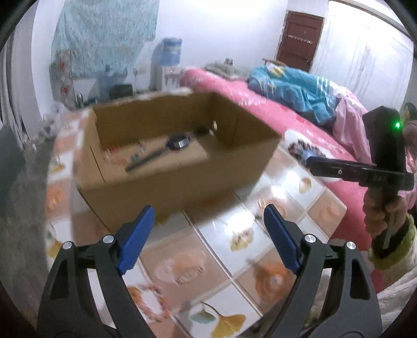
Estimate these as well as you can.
<question>Is the point at (129, 75) more distant from the camera than 3.7 m? Write 1 for yes and 0 for no.</question>
<answer>0</answer>
<question>Let me know whether the black watch seen at (178, 142) is farther from the camera than 0.51 m. Write 1 for yes and 0 for no.</question>
<answer>0</answer>
<question>Out of the tiled-pattern table seen at (234, 234) and the open cardboard box seen at (177, 182), which is closer in? Reply in plain English.</question>
<answer>The open cardboard box is closer to the camera.</answer>
<question>How far away does the point at (264, 186) sit from the point where this was shot? Reply in plain English.</question>
<answer>The camera is 0.314 m from the point at (264, 186).</answer>
<question>Do you think the point at (174, 46) or the blue quilt seen at (295, 86) is closer to the camera? Reply in plain English.</question>
<answer>I'd say the blue quilt seen at (295, 86).</answer>
